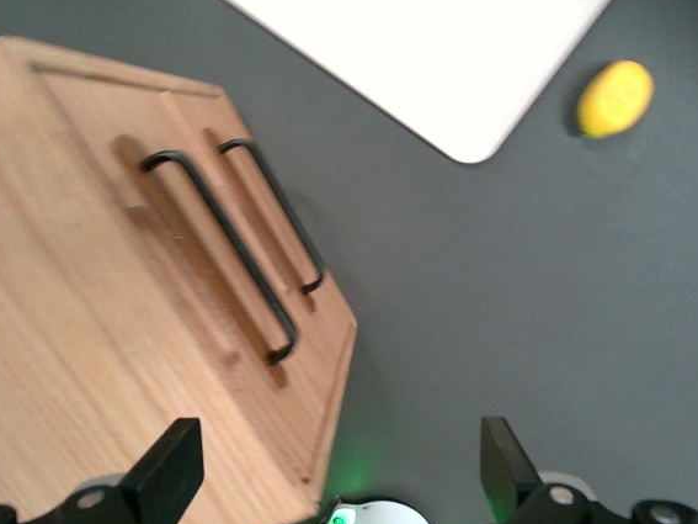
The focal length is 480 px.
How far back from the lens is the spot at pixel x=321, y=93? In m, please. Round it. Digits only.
0.56
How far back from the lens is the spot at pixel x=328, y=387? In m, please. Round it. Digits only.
0.45
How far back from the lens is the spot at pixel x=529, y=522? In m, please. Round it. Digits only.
0.09
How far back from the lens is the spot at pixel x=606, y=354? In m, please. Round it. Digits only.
0.61
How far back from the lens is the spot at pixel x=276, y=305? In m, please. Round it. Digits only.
0.34
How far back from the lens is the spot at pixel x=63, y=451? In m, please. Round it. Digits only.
0.32
